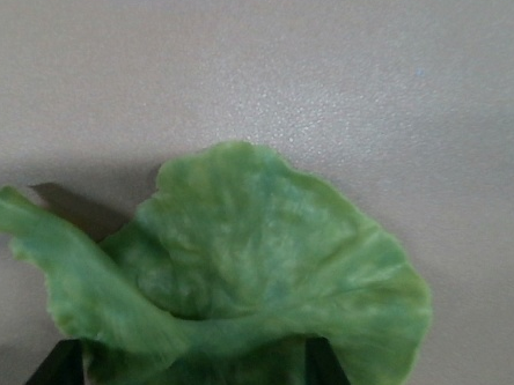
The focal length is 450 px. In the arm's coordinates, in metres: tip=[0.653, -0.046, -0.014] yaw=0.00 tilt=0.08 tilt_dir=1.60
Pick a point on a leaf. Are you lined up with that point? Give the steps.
Leaf: pixel (221, 296)
Where the gripper would land: (194, 350)
Offset right in the image ~ 0.011 m
Offset up in the image ~ 0.025 m
Image right, in the arm's axes = (cos(yaw), sin(yaw)) = (cos(0.00), sin(0.00)) = (1.000, 0.000)
Image up, in the arm's axes = (-sin(yaw), cos(yaw)) = (0.000, 1.000)
Move = offset right * image right + offset up * image up = 0.011 * (1.000, 0.000) + 0.025 * (0.000, 1.000) = (0.011, 0.025) m
Goal = tip + move = (0.653, -0.046) + (0.011, 0.025) = (0.664, -0.021) m
Distance to move = sqrt(0.011**2 + 0.025**2) = 0.027 m
Lined up (within 0.02 m)? 0.027 >= 0.02, so no
